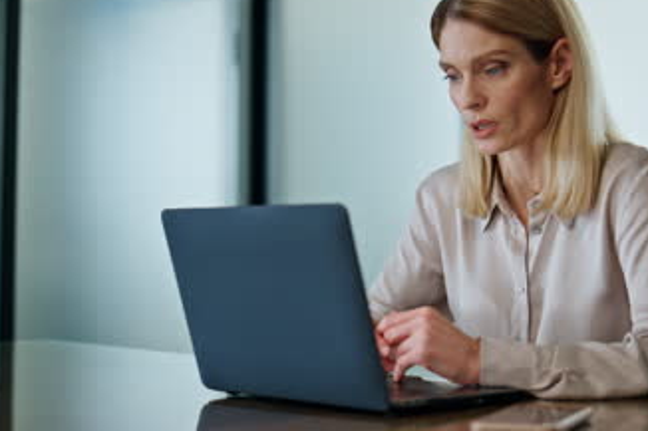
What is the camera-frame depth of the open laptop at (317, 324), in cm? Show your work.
Edges: (208, 388), (519, 390)
Physical size across the view ≈ 34.2 cm
Size in pixels = √((519 - 208)² + (390 - 388)²) = 311 px
Focal length ≈ 1180 px
Distance = focal length · physical size / size in pixels = 1180 · 34.2 / 311 = 129.8 cm
